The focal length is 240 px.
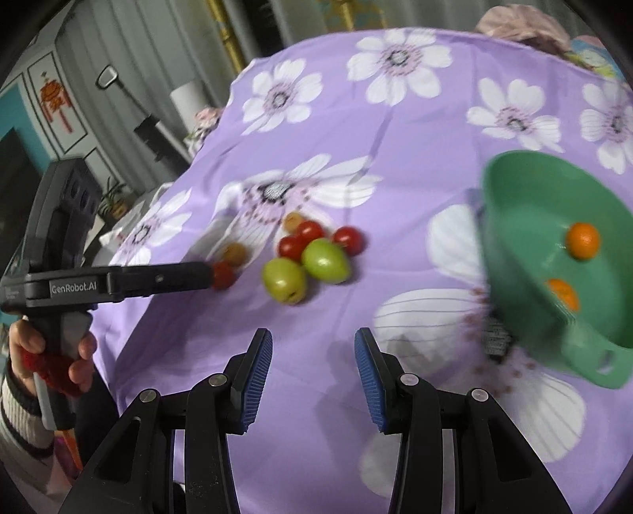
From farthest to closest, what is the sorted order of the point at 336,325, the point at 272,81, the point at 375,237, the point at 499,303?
the point at 272,81, the point at 375,237, the point at 336,325, the point at 499,303

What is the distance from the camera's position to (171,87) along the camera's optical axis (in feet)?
3.113

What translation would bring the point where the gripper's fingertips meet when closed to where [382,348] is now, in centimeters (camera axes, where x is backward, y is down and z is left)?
(-3.2, 1.7, -4.6)

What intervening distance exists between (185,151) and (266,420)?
1537mm

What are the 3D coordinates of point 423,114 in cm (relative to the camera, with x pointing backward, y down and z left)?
(-39.2, -32.5, -22.4)

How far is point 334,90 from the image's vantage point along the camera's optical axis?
469mm

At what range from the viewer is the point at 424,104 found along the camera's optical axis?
395 millimetres

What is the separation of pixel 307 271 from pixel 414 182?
0.502ft

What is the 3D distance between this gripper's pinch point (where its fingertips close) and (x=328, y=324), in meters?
0.059

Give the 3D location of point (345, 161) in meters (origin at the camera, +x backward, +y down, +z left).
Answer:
(-0.333, -0.162, -0.044)

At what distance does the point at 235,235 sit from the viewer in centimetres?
28.4

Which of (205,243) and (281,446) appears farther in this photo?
(205,243)

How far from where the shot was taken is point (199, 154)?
0.586 metres

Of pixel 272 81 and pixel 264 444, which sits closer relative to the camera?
pixel 264 444

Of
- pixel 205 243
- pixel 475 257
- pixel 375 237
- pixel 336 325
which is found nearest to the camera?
pixel 475 257

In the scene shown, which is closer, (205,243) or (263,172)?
(205,243)

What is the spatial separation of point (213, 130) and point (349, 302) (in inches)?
30.03

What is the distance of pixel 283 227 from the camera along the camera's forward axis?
25.7 centimetres

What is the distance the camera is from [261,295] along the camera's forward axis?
0.736 feet

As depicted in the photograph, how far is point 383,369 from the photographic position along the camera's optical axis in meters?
0.085

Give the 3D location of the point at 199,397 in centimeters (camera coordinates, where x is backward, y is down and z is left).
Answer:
(-6.5, 4.1, 3.8)

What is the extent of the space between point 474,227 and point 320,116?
0.478 m

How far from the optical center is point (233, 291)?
0.237 metres

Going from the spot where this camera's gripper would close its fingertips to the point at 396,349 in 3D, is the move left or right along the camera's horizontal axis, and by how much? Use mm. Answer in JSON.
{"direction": "right", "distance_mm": 54}

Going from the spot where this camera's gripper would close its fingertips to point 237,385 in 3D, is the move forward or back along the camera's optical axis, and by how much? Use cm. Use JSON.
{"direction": "back", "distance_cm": 5.5}

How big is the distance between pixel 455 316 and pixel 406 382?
0.087m

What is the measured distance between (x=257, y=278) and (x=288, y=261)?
54mm
